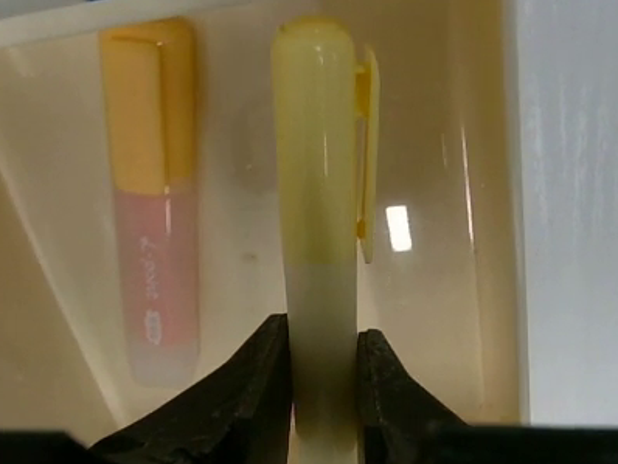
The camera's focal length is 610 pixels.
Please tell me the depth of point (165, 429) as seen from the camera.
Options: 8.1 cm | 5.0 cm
8.1 cm

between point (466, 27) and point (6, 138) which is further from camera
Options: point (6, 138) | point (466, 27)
point (6, 138)

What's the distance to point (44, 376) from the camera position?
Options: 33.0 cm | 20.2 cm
20.2 cm

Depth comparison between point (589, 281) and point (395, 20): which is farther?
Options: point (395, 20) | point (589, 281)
point (589, 281)

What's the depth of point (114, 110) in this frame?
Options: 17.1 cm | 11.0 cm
17.1 cm

